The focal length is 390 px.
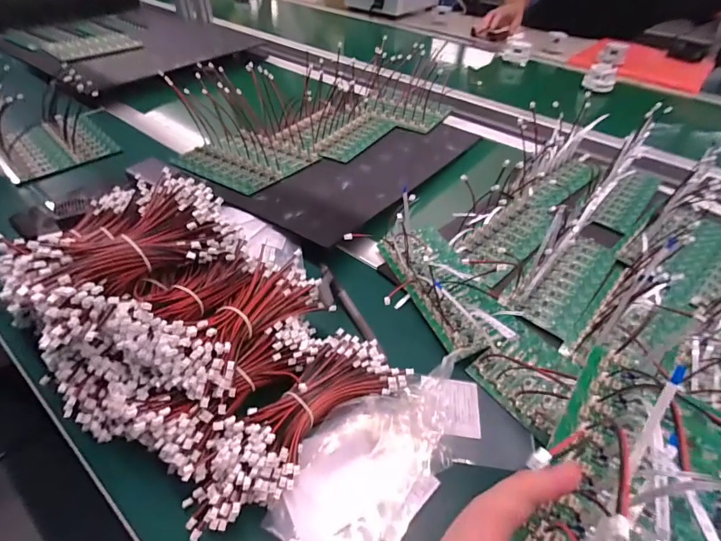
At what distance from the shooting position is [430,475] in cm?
32.1

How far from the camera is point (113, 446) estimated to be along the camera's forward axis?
341 mm

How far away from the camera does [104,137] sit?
717mm

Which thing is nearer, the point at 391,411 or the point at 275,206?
the point at 391,411

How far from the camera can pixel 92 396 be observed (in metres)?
0.337

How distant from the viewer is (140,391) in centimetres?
32.3

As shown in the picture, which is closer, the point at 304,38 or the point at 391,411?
the point at 391,411

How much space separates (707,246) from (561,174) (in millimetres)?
227

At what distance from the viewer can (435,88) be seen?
809mm

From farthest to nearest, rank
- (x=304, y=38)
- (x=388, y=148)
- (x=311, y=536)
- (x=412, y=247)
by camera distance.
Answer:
(x=304, y=38)
(x=388, y=148)
(x=412, y=247)
(x=311, y=536)

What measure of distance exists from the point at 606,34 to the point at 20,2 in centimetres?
186.1

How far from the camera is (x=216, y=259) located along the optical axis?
376mm

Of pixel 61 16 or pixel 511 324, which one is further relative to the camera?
pixel 61 16

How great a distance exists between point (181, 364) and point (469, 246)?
0.373 meters

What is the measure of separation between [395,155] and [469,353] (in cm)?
40.9

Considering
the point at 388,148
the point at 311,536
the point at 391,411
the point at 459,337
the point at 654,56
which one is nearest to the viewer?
the point at 311,536

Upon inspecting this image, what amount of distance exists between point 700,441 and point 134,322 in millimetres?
388

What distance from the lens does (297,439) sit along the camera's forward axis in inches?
12.43

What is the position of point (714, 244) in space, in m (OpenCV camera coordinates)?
(0.492, -0.036, 0.541)

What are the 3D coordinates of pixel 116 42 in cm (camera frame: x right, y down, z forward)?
(-61.6, -57.6, 98.3)

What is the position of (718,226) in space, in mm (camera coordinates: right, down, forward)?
(520, -64, 566)

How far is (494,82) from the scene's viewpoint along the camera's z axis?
1226mm

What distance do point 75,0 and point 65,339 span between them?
1.462m
